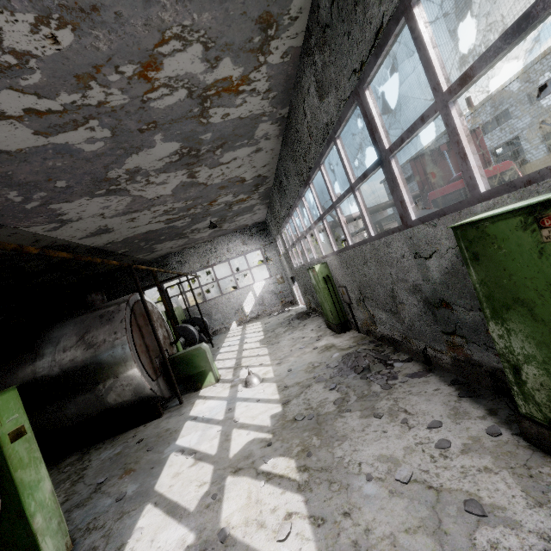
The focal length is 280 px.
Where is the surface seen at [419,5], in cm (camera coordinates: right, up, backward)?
(160, 300, -306)

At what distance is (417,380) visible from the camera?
495cm

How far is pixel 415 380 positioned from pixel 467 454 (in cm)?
186

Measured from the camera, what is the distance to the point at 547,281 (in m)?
2.21

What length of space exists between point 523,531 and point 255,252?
1003 inches

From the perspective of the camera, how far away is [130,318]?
8117mm

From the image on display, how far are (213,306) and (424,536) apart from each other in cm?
1937

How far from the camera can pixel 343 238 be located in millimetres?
59000

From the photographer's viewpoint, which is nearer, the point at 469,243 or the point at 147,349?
the point at 469,243

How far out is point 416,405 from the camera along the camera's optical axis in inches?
168

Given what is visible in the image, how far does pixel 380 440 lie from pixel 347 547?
1.46 m

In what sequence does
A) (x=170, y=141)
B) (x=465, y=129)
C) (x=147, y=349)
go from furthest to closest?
(x=147, y=349)
(x=170, y=141)
(x=465, y=129)

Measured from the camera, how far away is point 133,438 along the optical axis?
704 centimetres

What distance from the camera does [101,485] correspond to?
17.6 feet

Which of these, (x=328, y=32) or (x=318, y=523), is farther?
(x=328, y=32)

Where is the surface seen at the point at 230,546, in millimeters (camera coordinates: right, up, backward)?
(-502, -3010, -3062)

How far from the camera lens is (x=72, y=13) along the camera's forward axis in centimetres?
371

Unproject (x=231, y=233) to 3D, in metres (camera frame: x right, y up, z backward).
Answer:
(-3.41, 3.21, -21.17)

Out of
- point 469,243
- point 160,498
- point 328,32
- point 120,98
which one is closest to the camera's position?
point 469,243

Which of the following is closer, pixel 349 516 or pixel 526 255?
pixel 526 255

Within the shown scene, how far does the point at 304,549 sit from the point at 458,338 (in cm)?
343

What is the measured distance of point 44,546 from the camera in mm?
3590

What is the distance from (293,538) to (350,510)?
67 cm
